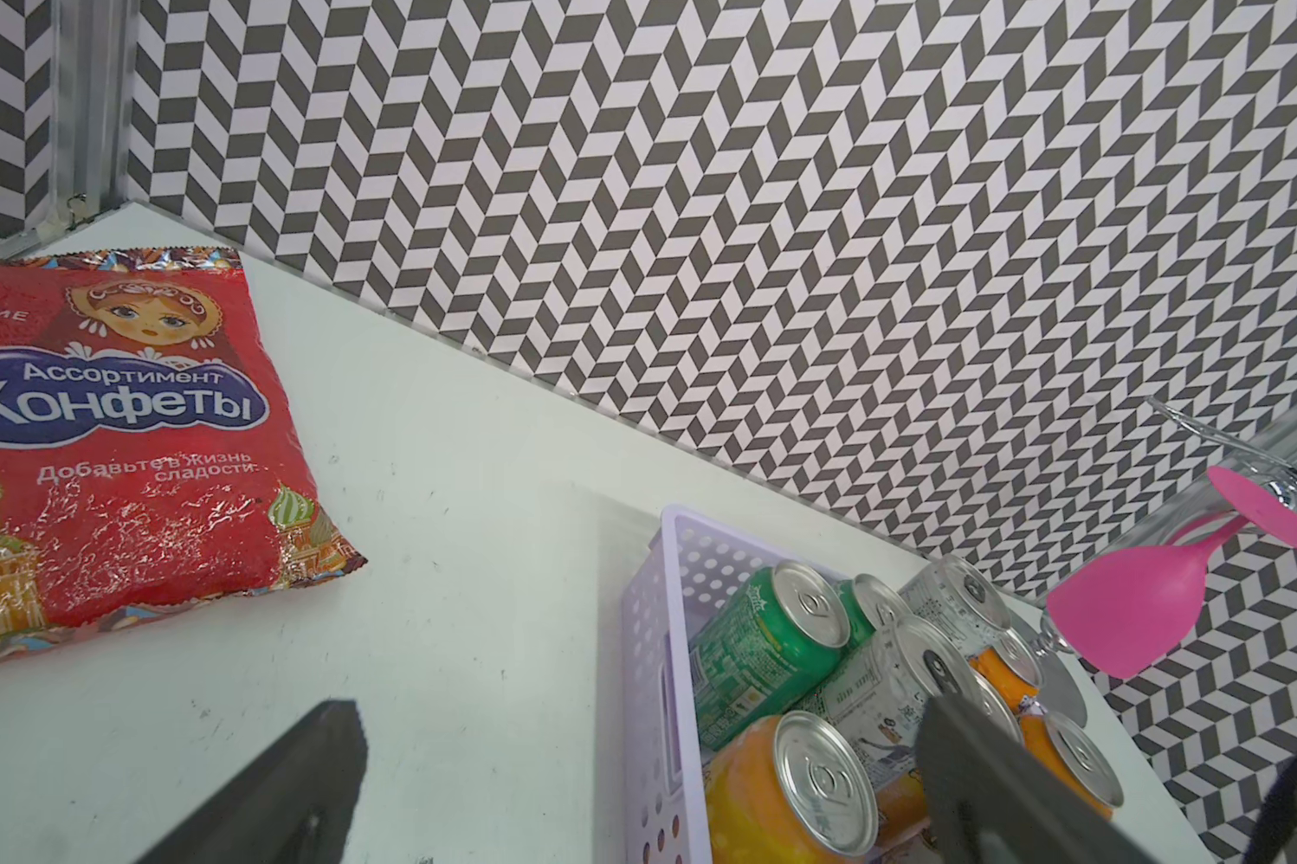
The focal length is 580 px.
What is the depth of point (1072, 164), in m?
0.515
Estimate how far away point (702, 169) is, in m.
0.504
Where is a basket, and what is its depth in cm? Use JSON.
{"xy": [704, 558], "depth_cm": 41.6}
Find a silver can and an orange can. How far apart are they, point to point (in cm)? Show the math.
Silver can: pixel (952, 595), depth ≈ 37.8 cm
Orange can: pixel (790, 801), depth ≈ 24.1 cm
Difference in the image plane ≈ 15.0 cm
Depth difference = 37.8 - 24.1 = 13.7 cm
Distance = sqrt(difference in the image plane^2 + depth difference^2) = sqrt(15.0^2 + 13.7^2) = 20.3 cm
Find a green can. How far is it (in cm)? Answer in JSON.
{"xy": [767, 645], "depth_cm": 32.3}
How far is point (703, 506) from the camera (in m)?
0.572
